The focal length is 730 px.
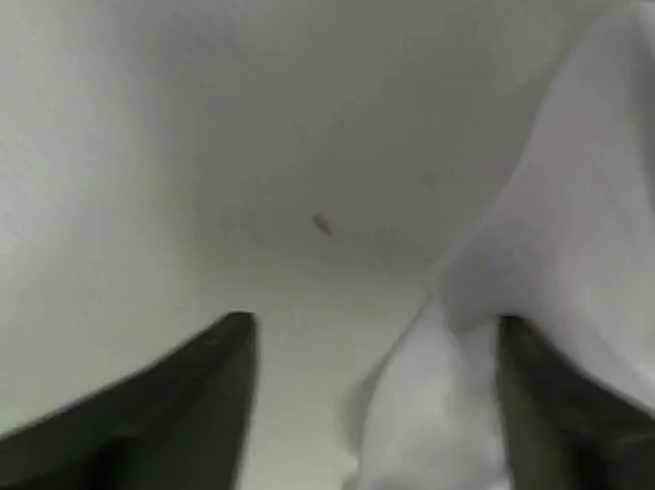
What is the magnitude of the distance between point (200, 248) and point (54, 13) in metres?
0.062

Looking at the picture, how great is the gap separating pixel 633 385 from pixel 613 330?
0.067ft

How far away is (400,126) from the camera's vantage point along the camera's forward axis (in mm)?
146

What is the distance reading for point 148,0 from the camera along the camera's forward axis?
14.4cm

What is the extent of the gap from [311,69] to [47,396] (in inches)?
6.21

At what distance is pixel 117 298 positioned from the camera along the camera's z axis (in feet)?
0.668

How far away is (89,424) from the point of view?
0.300 feet

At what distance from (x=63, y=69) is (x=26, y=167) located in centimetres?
3.3

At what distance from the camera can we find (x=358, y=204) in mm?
162

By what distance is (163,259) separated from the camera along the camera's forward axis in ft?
0.620

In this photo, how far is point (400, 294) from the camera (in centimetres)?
17.6

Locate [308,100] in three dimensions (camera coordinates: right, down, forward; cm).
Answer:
(-0.4, -2.9, 14.8)

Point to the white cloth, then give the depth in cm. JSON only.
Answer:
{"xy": [433, 435], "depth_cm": 20.8}

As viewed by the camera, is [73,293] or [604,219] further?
[73,293]

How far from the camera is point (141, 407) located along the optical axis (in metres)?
0.097

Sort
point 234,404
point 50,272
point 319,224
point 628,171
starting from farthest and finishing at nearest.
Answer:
point 50,272, point 319,224, point 628,171, point 234,404

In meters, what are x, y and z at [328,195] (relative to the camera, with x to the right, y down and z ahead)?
(0.001, -0.011, 0.162)

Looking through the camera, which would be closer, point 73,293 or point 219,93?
point 219,93
